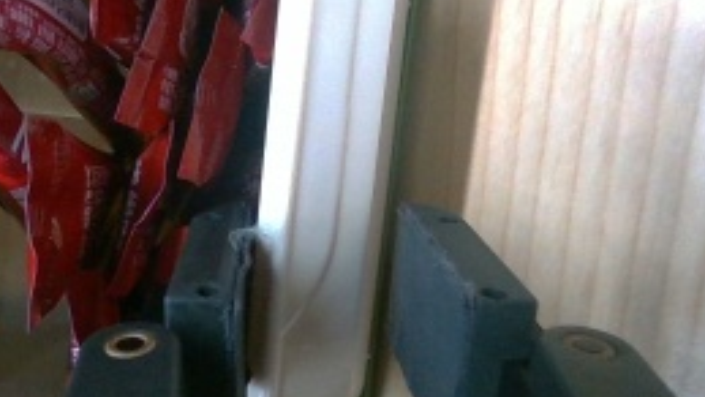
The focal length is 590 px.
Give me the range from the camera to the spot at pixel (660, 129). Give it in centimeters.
11.3

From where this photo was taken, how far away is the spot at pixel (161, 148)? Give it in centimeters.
10.4

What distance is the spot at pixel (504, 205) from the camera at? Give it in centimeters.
13.6

